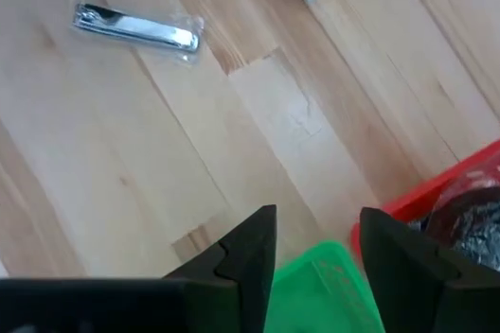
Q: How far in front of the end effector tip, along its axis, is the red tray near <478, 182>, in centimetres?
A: 6.1 centimetres
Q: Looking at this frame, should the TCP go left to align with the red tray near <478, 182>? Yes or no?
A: No
